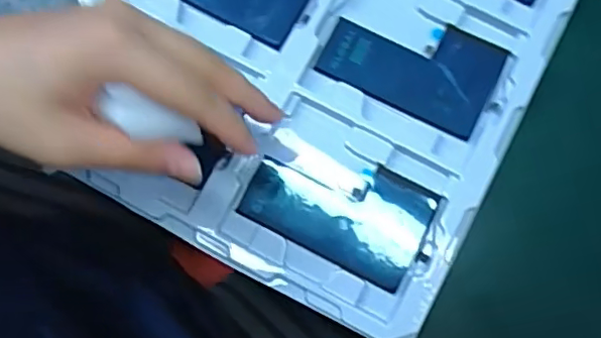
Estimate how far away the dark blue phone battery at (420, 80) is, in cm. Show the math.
Opposite edges: (334, 27), (488, 99)
Real size ≈ 10.9 cm
Apparent size = √((488 - 334)² + (99 - 27)²) = 170 px
Focal length ≈ 580 px
Distance from the camera = focal length · real size / apparent size = 580 · 10.9 / 170 = 37.2 cm
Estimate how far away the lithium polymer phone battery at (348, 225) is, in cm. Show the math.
Opposite edges: (257, 168), (419, 254)
Real size ≈ 11.3 cm
Apparent size = √((419 - 257)² + (254 - 168)²) = 183 px
Distance from the camera = focal length · real size / apparent size = 580 · 11.3 / 183 = 35.8 cm
